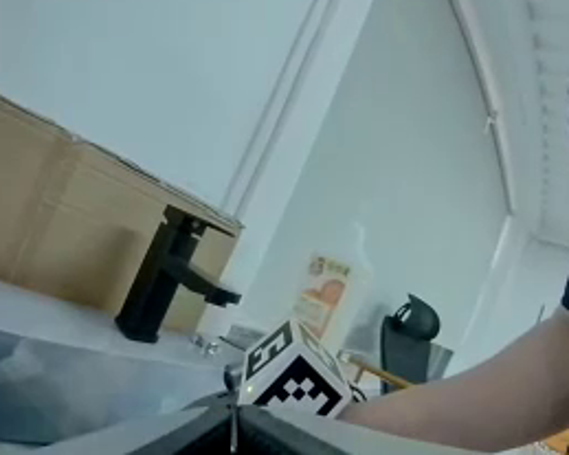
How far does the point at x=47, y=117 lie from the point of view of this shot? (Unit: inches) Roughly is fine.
14
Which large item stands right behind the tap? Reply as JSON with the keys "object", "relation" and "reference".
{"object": "cardboard", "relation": "behind", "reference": "tap"}
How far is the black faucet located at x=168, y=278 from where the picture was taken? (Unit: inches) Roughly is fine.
15
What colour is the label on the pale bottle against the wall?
Mostly orange and cream
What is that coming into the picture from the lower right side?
It is a person's bare arm.
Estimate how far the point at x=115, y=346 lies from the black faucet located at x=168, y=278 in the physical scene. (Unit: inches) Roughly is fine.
4
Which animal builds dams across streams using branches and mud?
The beaver
